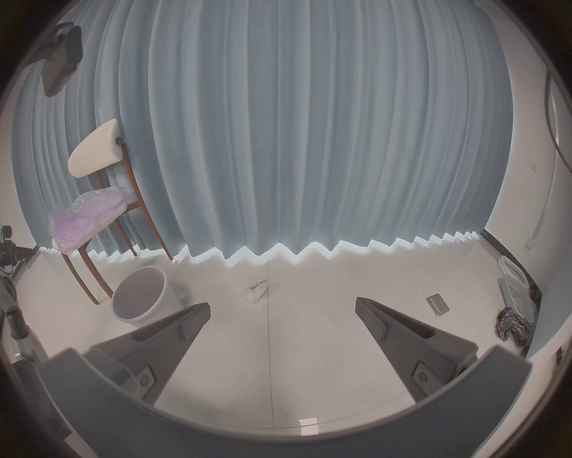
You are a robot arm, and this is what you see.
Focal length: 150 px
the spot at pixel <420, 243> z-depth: 89.8 centimeters
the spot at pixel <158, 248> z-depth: 81.4 centimeters
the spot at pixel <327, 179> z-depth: 64.9 centimeters
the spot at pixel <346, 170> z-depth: 60.4 centimeters
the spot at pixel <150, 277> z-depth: 45.8 centimeters
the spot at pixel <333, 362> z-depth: 40.8 centimeters
